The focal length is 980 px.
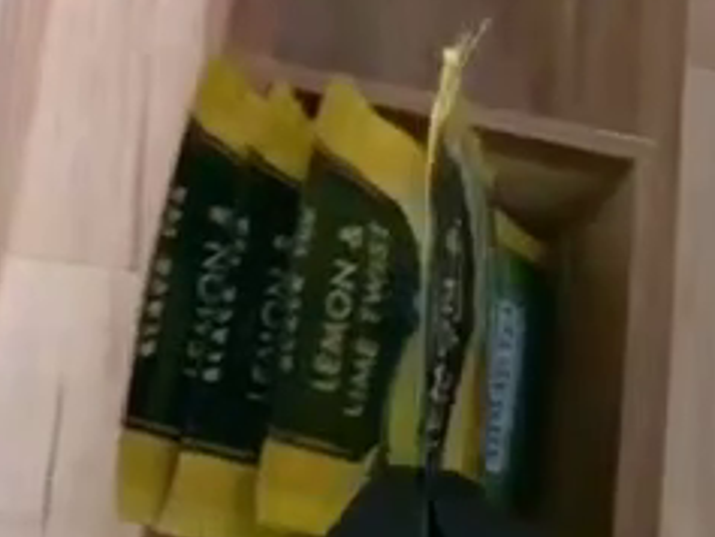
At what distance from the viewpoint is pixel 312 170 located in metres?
0.145

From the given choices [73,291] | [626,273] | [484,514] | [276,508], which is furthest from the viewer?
[73,291]

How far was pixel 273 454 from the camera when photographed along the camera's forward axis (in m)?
0.130

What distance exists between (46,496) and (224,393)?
6.7cm

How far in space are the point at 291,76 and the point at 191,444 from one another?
0.059m

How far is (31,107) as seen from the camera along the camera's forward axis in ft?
0.655

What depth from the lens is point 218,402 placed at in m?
0.132

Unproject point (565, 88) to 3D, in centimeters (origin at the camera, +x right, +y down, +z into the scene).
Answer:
(4.4, -3.8, 21.2)

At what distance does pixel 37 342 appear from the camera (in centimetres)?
18.7

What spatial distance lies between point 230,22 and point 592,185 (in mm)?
68

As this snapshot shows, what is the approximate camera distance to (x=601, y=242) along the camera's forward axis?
173 millimetres

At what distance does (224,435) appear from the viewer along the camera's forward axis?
131 millimetres

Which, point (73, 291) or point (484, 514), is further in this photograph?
point (73, 291)

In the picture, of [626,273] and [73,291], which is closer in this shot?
[626,273]

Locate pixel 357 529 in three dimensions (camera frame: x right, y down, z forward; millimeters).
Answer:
(0, 23, 85)

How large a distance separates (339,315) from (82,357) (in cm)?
7.2

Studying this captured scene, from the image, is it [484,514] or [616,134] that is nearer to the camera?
[484,514]

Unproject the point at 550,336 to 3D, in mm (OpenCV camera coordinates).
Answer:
(35, 13, 177)

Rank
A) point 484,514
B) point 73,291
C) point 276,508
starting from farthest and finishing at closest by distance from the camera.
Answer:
point 73,291 → point 276,508 → point 484,514

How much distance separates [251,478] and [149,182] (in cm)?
8.7

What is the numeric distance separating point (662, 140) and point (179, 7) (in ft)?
0.341

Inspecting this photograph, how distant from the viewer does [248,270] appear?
5.44 inches

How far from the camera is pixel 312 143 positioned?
0.484 ft
